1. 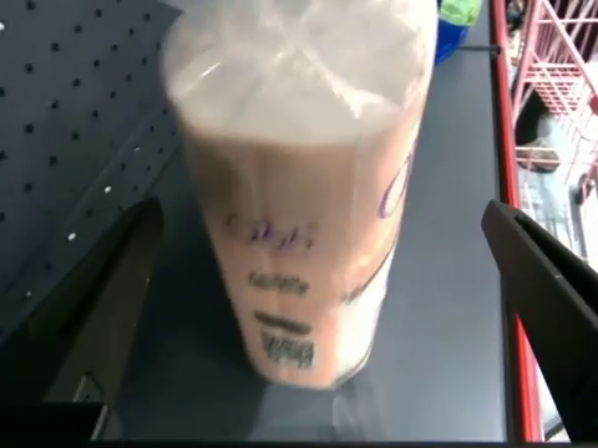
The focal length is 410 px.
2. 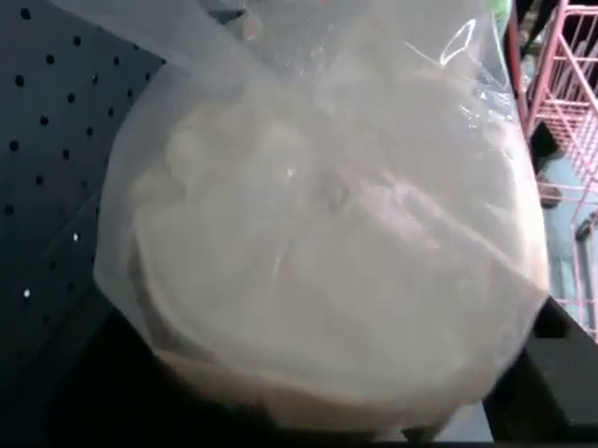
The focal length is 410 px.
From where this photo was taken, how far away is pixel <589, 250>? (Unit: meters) 1.374 meters, roughly.
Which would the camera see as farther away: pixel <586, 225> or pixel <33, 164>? That's pixel <586, 225>.
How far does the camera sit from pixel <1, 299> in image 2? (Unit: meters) That's 0.231 meters.
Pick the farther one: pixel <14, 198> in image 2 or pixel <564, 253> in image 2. Pixel <564, 253> in image 2 is farther.
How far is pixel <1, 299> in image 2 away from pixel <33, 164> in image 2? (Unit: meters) The distance is about 0.081 meters.
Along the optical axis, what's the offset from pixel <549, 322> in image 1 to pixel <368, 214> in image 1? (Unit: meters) Pixel <368, 214> in image 1 is farther by 0.023 meters.
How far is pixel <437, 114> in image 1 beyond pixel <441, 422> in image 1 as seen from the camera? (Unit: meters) The gap is 0.167 meters.
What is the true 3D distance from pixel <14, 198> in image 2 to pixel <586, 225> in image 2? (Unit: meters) Around 1.696 meters.
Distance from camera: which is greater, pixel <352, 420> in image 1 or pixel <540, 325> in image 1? I think pixel <352, 420> in image 1.
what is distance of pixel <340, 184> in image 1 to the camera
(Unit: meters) 0.102 meters from the camera.
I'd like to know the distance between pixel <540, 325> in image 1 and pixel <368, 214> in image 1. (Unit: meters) Just about 0.050 meters.
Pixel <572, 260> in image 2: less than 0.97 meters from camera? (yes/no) no
